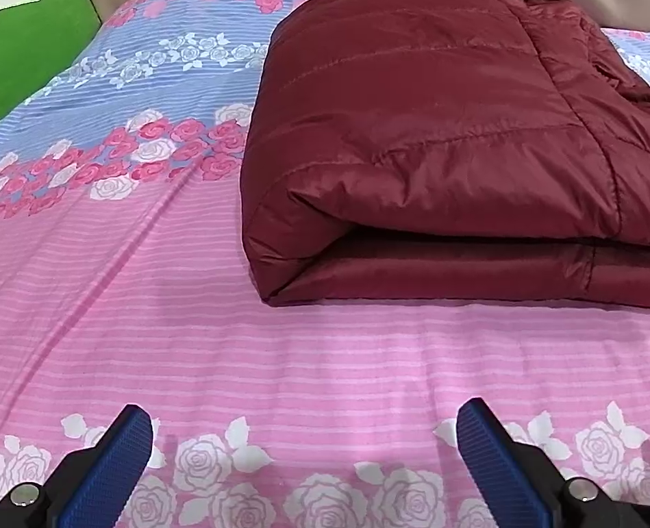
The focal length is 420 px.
* **the point at [431, 296] distance from viewpoint:** 180 millimeters.
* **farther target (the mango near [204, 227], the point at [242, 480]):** Can't see any mango.
* **farther from lens, the point at [224, 241] or the point at [492, 159]:** The point at [224, 241].
* **bedspread (x, y):** [97, 287]
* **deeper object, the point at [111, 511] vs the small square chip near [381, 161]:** Can't see any small square chip.
